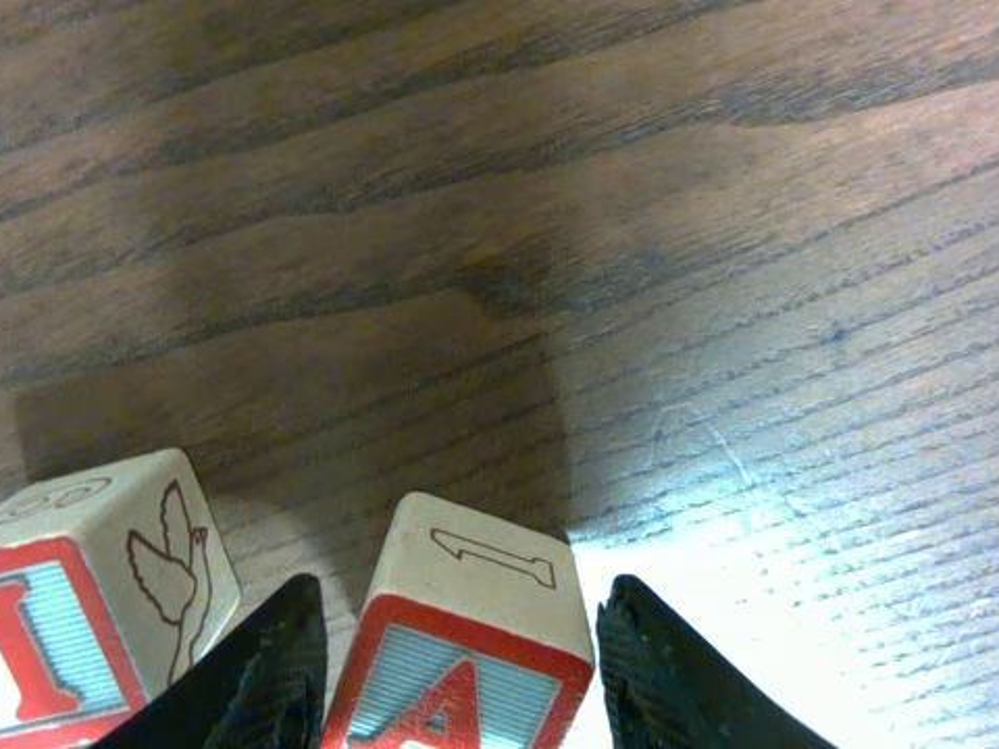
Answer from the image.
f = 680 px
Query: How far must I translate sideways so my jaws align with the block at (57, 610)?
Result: left 5.0 centimetres
